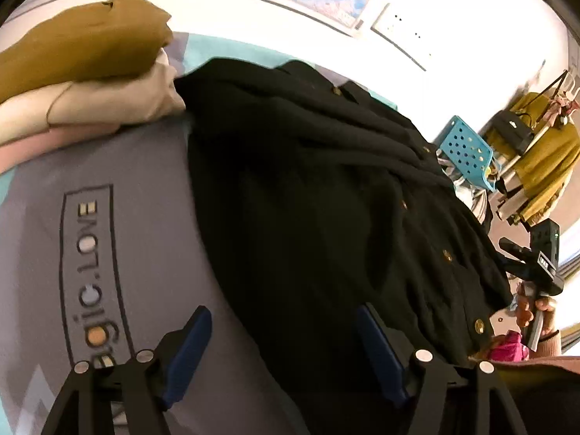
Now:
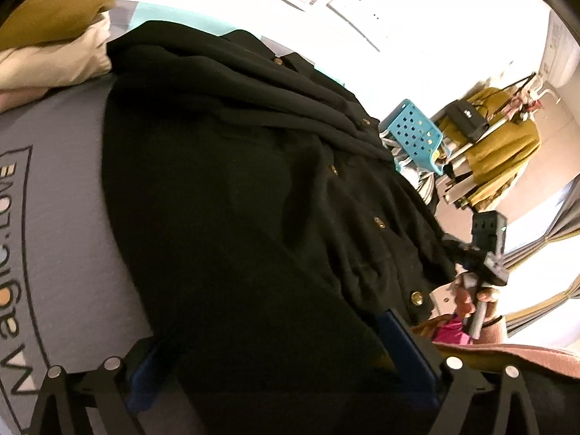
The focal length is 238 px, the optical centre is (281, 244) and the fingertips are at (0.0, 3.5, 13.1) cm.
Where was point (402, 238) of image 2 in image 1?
[468, 269]
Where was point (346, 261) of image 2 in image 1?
[422, 298]
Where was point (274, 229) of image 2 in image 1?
[359, 271]
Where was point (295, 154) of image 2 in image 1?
[370, 192]
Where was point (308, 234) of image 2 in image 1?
[388, 274]
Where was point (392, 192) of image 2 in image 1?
[456, 221]
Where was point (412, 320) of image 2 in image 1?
[474, 347]
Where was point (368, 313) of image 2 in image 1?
[439, 343]
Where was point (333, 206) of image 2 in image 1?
[408, 243]
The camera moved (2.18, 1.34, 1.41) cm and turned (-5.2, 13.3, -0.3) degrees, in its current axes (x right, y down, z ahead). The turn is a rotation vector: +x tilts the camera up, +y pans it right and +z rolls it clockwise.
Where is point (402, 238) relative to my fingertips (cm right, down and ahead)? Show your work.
In image 1: (468, 269)
Lens distortion: too large to triangulate
Depth by eye ≈ 23.2 cm
Right of the camera ≈ 13.1 cm
Down from the camera ≈ -0.6 cm
From the fingertips = (right, down, depth) − fingertips = (13.1, -0.6, 23.2) − (0.0, 3.5, 13.1) = (13.1, -4.1, 10.1) cm
Between the fingers? no
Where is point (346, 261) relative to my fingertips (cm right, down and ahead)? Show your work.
In image 1: (422, 298)
Lens distortion: too large to triangulate
Depth by eye ≈ 16.3 cm
Right of the camera ≈ 4.6 cm
Down from the camera ≈ 1.2 cm
From the fingertips = (right, down, depth) − fingertips = (4.6, 1.2, 16.3) − (0.0, 3.5, 13.1) = (4.6, -2.3, 3.2) cm
Between the fingers? no
